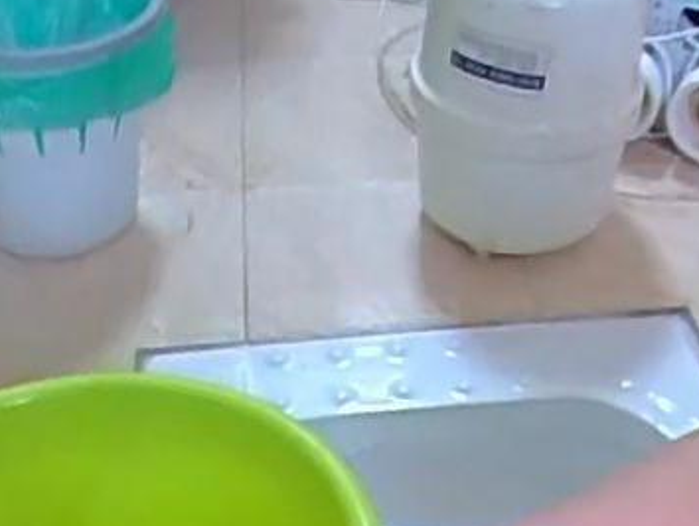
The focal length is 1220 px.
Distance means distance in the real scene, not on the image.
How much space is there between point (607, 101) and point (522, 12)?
136mm

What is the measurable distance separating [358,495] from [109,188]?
0.689 metres

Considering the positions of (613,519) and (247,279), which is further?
(247,279)

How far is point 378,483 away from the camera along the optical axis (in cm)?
118.7

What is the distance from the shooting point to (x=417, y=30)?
5.538 ft

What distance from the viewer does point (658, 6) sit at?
137.6 centimetres

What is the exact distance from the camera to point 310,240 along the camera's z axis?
1.350 metres

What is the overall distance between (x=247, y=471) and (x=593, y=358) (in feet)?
1.923

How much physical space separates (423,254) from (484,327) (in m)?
0.101

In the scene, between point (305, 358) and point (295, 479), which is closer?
point (295, 479)

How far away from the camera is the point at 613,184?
132.3cm

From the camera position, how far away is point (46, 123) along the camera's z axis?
3.720ft

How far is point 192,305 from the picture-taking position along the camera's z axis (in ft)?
4.358

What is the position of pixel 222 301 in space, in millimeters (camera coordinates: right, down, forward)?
(-137, 41, 1320)

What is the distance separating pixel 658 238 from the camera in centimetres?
133.3

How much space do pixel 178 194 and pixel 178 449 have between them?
2.426ft

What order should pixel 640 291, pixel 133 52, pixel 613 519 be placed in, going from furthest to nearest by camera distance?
pixel 640 291
pixel 133 52
pixel 613 519

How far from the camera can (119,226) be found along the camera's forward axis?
4.237 feet

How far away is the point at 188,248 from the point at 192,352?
14.7cm

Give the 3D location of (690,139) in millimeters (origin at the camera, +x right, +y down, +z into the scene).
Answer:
(399, -144, 1411)

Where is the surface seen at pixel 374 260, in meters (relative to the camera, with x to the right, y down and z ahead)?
(0.028, -0.003, 1.362)

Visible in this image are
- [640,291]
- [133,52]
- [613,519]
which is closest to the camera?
[613,519]

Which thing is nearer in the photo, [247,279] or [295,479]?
[295,479]
